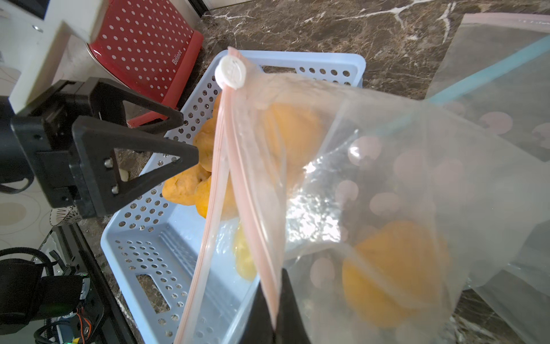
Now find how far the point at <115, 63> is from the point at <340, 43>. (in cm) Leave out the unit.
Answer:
41.2
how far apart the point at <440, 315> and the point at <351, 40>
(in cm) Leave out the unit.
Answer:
35.8
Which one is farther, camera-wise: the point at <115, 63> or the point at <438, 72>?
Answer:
point at <115, 63>
